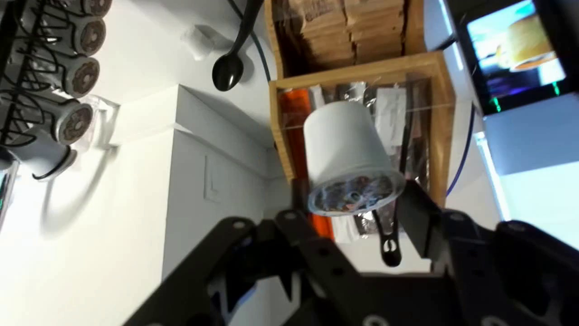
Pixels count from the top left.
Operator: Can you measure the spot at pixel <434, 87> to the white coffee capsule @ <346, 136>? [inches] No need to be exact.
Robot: Around 8in
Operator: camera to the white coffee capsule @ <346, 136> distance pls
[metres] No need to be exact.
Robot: Around 0.16m
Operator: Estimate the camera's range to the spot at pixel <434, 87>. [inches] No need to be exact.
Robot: Around 12in
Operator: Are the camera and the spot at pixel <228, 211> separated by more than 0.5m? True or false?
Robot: True
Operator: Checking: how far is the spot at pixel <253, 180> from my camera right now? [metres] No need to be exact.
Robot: Around 0.97m
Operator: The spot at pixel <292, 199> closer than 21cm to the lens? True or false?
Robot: True
